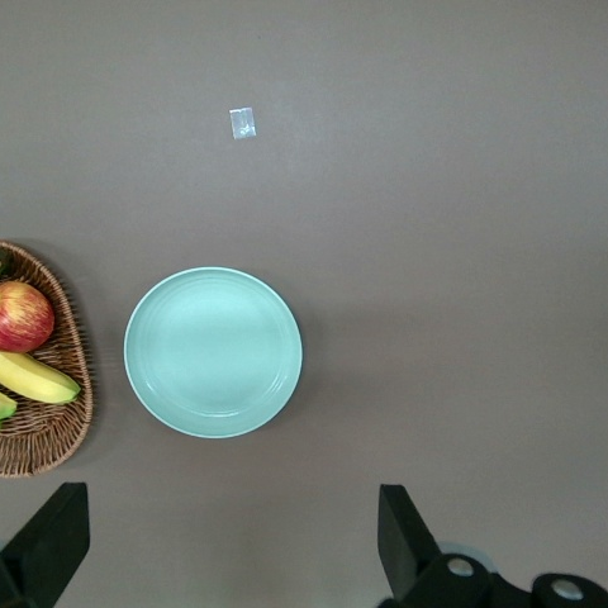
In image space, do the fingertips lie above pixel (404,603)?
yes
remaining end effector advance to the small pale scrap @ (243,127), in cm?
37.7 centimetres
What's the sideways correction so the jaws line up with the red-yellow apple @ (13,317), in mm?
245 millimetres left
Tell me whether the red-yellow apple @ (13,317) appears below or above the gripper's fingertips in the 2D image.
above
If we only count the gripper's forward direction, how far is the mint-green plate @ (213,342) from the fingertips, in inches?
15.7 inches
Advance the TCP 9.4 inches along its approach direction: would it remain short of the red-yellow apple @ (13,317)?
yes
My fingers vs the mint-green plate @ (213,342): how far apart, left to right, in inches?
2.0 inches left
